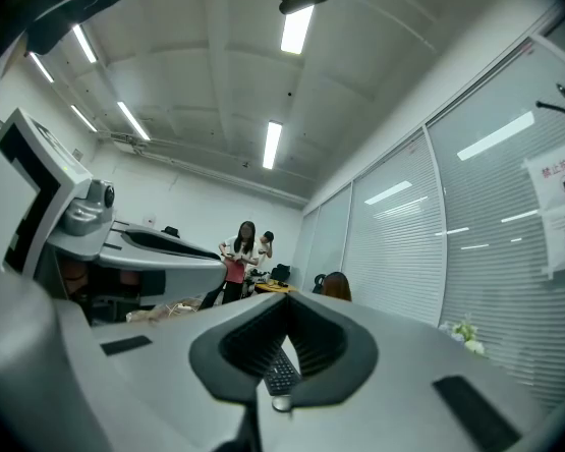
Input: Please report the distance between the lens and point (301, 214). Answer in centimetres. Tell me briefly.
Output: The distance from the camera to point (301, 214) is 384.0 centimetres.
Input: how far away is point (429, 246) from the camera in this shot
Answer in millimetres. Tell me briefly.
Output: Looking through the camera, point (429, 246) is about 676 millimetres away.
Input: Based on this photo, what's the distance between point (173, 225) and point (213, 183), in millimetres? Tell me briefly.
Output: Point (213, 183) lies at a distance from point (173, 225) of about 1433 millimetres.
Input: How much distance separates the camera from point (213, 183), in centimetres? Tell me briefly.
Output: The estimated depth of point (213, 183) from the camera is 358.8 centimetres.
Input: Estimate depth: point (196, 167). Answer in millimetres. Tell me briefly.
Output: Along the camera's viewing axis, point (196, 167) is 3144 millimetres out.
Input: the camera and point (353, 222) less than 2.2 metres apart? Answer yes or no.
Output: Yes.
